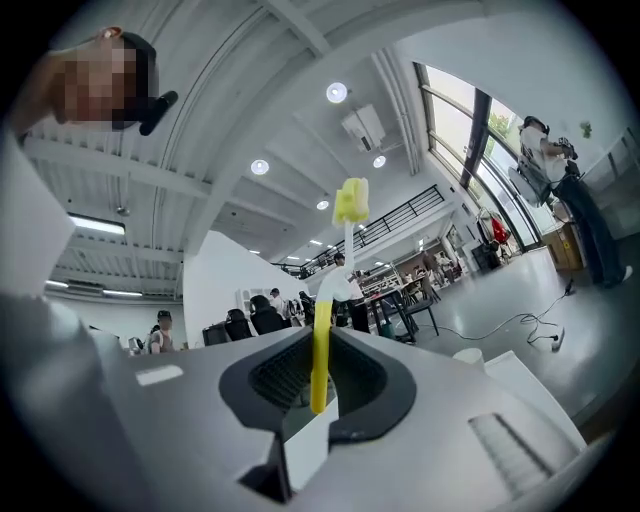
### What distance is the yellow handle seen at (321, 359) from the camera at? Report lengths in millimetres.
Approx. 101 mm

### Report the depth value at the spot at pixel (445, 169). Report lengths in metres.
Approx. 3.663 m

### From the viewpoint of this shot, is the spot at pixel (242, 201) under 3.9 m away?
Nope

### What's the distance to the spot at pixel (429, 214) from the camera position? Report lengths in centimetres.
Approx. 467.6 cm

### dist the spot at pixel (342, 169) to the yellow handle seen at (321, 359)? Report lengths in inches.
Approx. 265.8 in

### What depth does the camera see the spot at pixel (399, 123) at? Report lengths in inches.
Approx. 125.6 in

